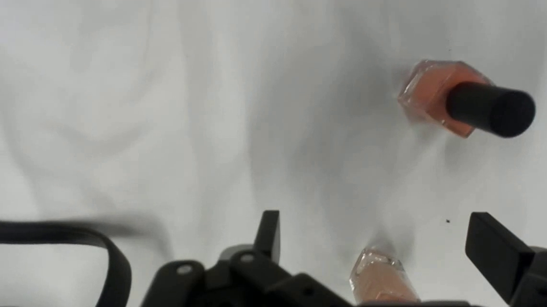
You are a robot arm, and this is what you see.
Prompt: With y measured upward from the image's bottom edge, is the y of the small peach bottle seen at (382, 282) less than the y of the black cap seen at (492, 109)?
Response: yes

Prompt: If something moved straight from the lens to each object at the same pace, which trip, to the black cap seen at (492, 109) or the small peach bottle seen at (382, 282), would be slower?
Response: the small peach bottle

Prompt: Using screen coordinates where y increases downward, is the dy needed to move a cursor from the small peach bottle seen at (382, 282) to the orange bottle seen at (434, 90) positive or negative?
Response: negative

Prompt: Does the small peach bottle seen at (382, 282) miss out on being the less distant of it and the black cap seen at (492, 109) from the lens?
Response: yes

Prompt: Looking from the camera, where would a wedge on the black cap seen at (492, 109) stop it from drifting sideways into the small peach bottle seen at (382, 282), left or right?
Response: left

